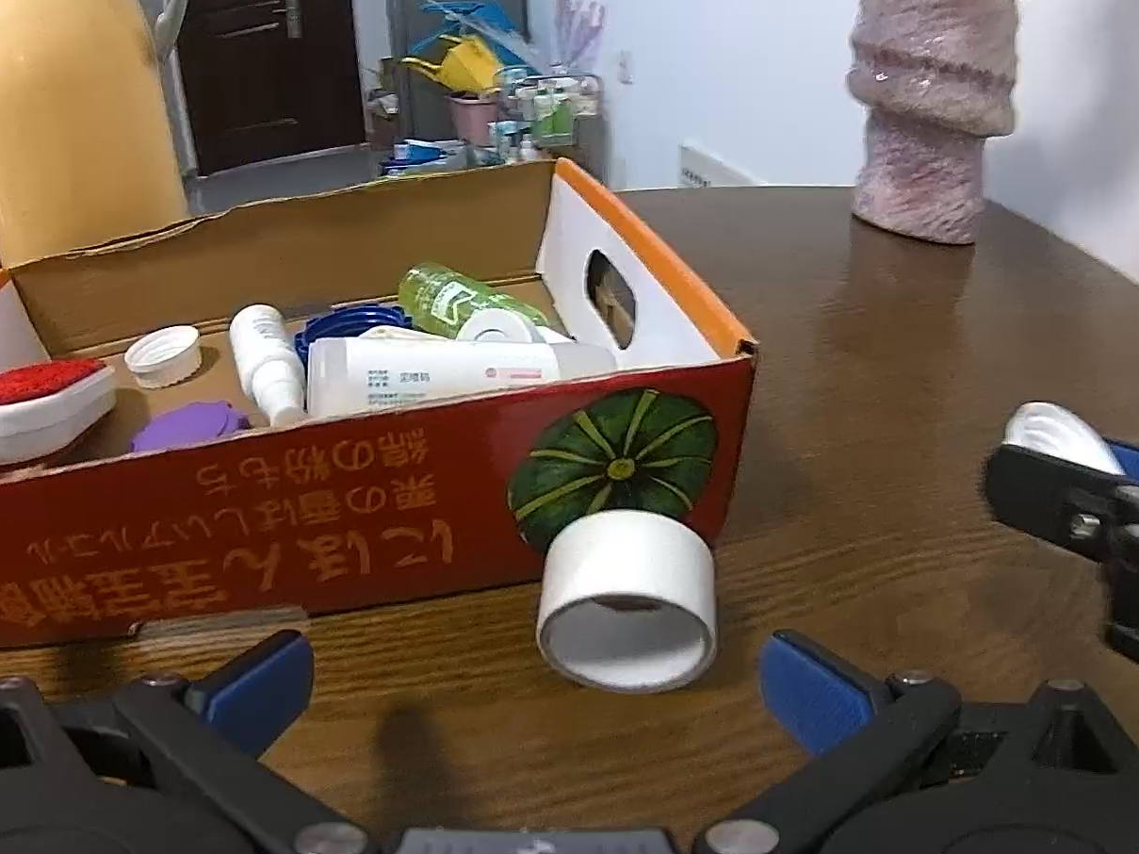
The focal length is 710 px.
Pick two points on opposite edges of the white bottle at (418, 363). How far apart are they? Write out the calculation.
Actual size ≈ 7.5 cm
Opposite edges: (307, 380), (574, 341)
Size in the image = √((574 − 307)² + (380 − 341)²) = 270 px
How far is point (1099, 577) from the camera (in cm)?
19.3
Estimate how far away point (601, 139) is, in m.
1.87
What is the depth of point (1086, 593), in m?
0.19
